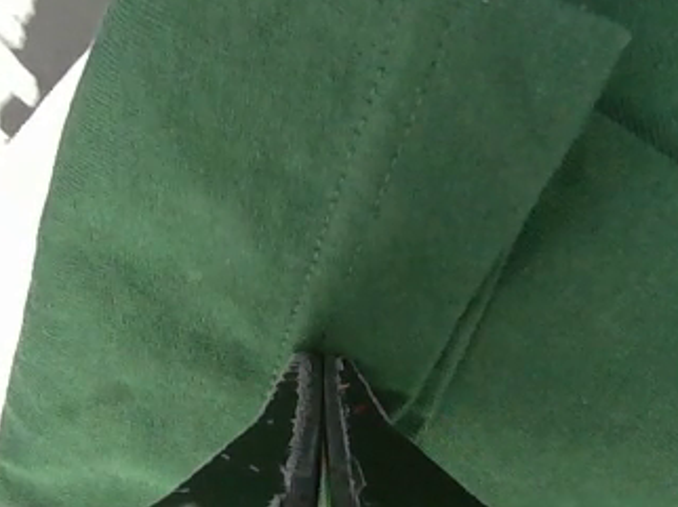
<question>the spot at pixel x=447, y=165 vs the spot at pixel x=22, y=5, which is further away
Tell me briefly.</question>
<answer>I'd go with the spot at pixel x=22, y=5.</answer>
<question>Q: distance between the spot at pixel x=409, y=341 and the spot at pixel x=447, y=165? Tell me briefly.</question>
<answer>Estimated: 0.03 m.</answer>
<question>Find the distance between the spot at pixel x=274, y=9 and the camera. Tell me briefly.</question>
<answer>0.13 m or so.</answer>
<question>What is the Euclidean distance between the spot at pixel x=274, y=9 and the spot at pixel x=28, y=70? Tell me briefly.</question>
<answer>Around 0.06 m, point to point.</answer>
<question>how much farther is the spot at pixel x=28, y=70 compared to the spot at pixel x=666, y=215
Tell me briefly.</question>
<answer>0.03 m behind.</answer>
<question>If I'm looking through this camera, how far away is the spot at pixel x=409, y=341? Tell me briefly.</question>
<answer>Estimated at 0.14 m.</answer>
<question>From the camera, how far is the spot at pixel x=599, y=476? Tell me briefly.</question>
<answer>I'd estimate 0.14 m.</answer>
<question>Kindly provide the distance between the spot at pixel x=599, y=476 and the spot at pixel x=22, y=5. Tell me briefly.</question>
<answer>Approximately 0.13 m.</answer>
